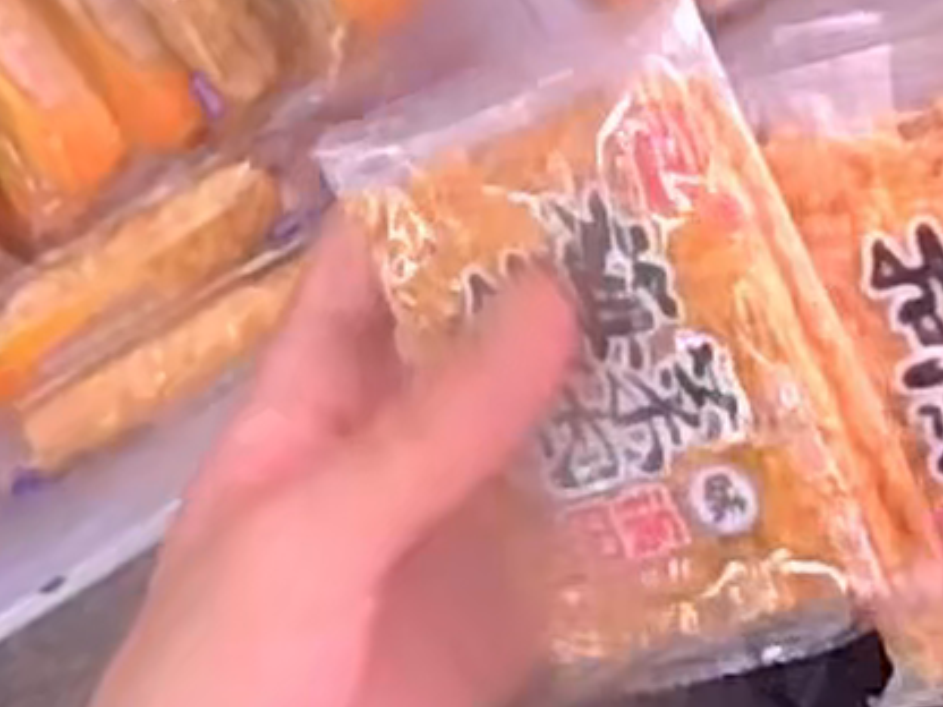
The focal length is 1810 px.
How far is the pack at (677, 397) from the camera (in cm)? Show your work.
Edges: (499, 71), (782, 658)
Physical size: about 11.1 cm
Size in pixels = sqrt((782 - 499)^2 + (658 - 71)^2) = 652 px
Distance = focal length * physical size / size in pixels = 1810 * 11.1 / 652 = 30.8 cm
